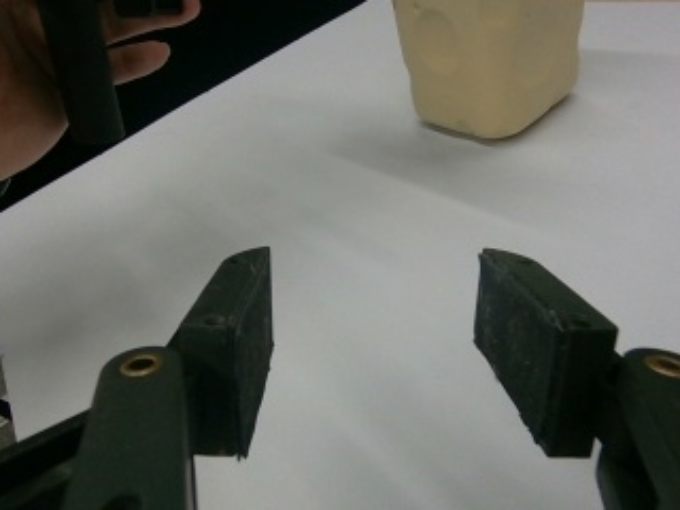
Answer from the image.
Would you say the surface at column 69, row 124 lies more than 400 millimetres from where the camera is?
no

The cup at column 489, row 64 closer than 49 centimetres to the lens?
yes

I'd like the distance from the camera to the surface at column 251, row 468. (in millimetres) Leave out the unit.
169

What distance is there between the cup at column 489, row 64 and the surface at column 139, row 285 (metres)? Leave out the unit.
0.23

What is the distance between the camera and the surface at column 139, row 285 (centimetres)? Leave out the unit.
27

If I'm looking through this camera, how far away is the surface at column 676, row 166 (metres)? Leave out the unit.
0.22

